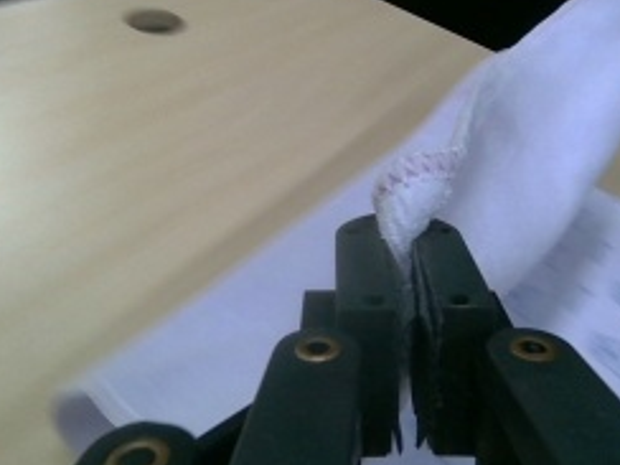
Pixel (346, 351) sits 71 mm from the camera.
In this image, the depth of pixel (463, 260) is roughly 91 mm.
The z-distance from the camera to pixel (41, 443) is 224 mm.
In this image, pixel (476, 49) is behind pixel (148, 349) by roughly 322 mm.
Pixel (428, 80) has a depth from the camera of 504 mm.
